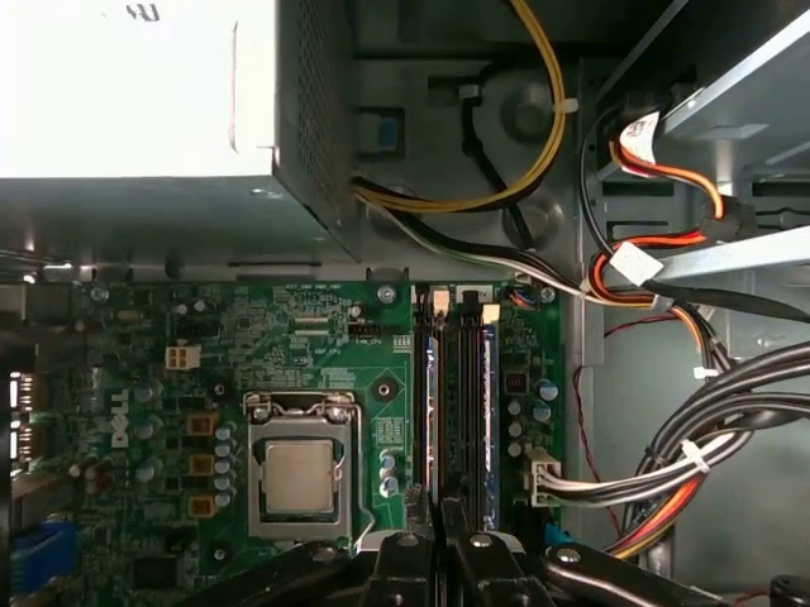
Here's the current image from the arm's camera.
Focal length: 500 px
Question: With the camera at the origin and axes x right, y down, z forward, what are the coordinates of the white label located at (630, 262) in cm?
Answer: (7.3, -1.5, 16.1)

Question: What is the position of the square silver processor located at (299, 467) in cm, measured from the camera along the axes x right, y down, z forward?
Answer: (-4.6, 6.9, 22.1)

